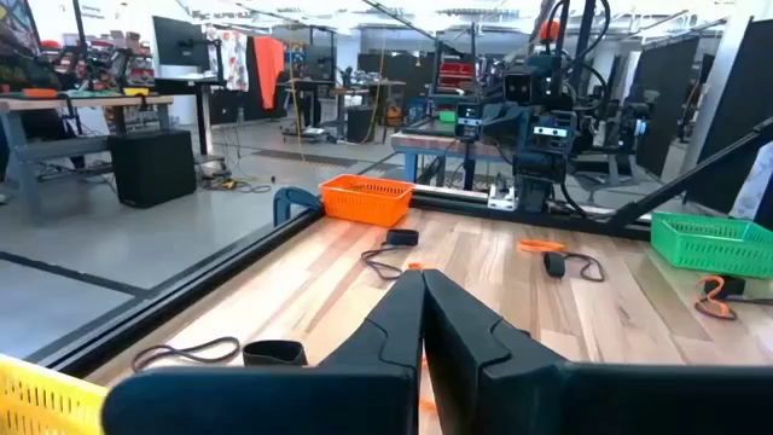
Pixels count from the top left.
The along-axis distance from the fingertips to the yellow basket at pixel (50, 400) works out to 9 centimeters.
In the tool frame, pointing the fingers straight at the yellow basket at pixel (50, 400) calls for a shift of 22 centimeters to the left and 13 centimeters down.
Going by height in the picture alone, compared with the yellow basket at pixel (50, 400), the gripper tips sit higher.
